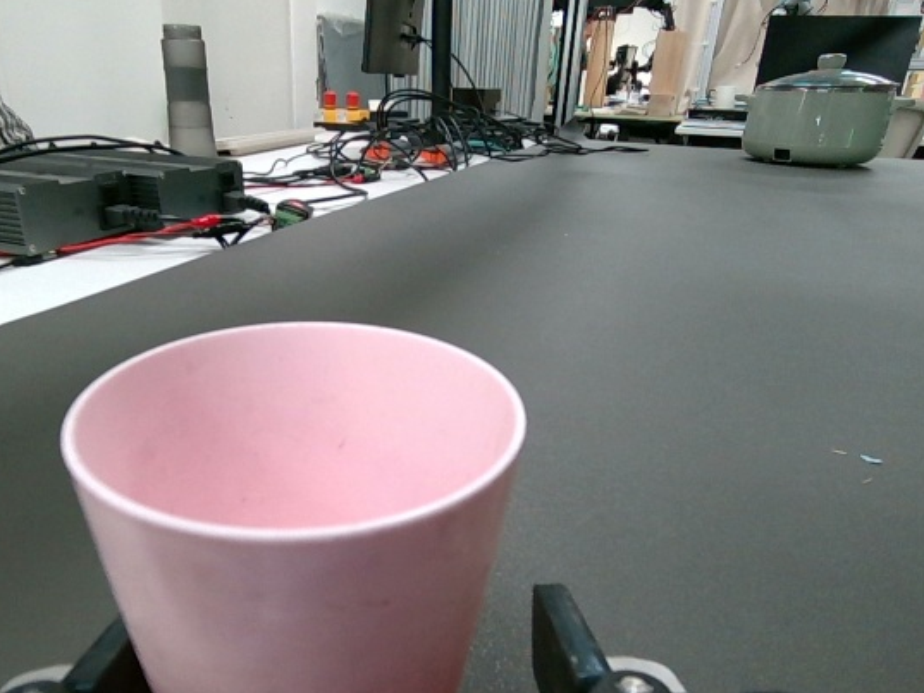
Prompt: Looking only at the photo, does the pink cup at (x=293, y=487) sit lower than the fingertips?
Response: No.

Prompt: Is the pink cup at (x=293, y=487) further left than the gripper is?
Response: Yes.

